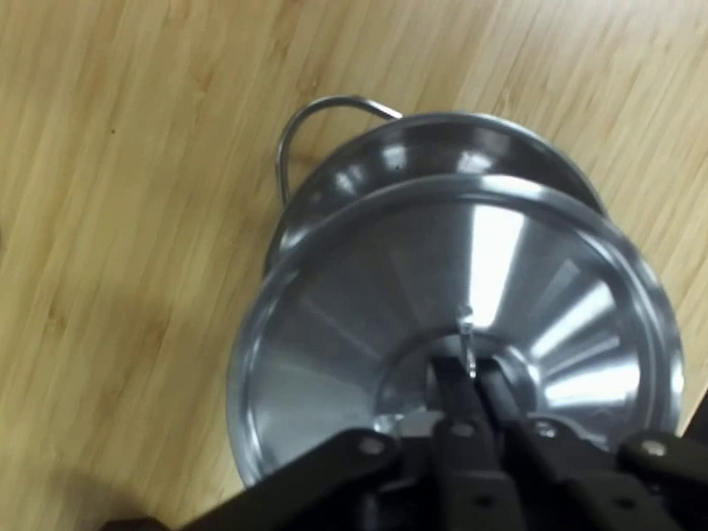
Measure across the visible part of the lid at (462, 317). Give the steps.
Physical size ≈ 10.9 cm
Opposite edges: (237, 340), (666, 298)
Apparent size = √((666 − 237)² + (340 − 298)²) = 431 px
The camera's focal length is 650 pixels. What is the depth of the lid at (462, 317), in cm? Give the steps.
Distance = focal length × physical size ÷ apparent size = 650 × 10.9 ÷ 431 = 16.4 cm
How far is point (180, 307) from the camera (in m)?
0.27
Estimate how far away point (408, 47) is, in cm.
25.0
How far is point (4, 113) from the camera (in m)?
0.25
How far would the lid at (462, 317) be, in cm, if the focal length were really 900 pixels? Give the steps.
Distance = focal length × physical size ÷ apparent size = 900 × 10.9 ÷ 431 = 22.8 cm
